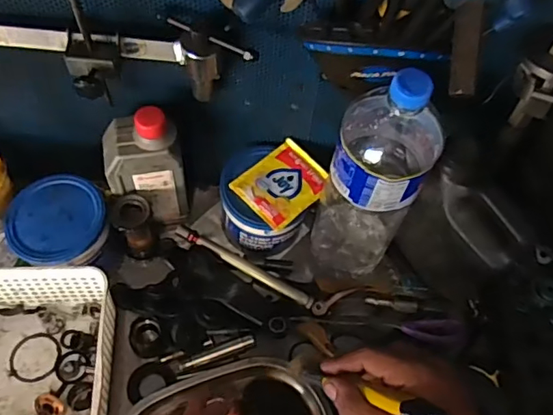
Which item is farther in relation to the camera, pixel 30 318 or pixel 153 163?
pixel 30 318

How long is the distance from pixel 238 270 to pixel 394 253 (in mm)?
191

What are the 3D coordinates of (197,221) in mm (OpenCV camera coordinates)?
(-100, 18, 664)

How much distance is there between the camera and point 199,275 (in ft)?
1.972

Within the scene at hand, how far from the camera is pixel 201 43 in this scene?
0.457 metres

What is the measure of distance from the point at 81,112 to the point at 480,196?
0.432 meters

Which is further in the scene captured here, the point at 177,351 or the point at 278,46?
the point at 177,351

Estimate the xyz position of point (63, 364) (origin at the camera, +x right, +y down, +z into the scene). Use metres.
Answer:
(-0.227, 0.168, 0.561)

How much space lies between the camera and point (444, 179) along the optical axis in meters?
0.497

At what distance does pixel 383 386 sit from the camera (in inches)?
16.80

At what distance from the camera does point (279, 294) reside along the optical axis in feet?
2.003

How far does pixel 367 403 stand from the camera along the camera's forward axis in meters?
0.418

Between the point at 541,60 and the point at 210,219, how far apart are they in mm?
403

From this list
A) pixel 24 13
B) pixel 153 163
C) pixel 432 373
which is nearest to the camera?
pixel 432 373

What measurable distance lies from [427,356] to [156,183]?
327mm

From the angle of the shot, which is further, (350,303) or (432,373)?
(350,303)

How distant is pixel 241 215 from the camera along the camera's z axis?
573mm

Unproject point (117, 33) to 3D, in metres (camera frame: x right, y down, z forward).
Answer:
(-0.142, -0.156, 0.469)

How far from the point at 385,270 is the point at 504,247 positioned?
0.201m

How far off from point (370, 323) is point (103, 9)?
16.88 inches

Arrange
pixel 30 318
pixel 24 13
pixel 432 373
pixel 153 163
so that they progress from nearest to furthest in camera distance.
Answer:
pixel 432 373
pixel 24 13
pixel 153 163
pixel 30 318

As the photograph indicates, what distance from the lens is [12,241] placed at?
0.542 m

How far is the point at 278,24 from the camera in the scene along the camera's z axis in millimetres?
474
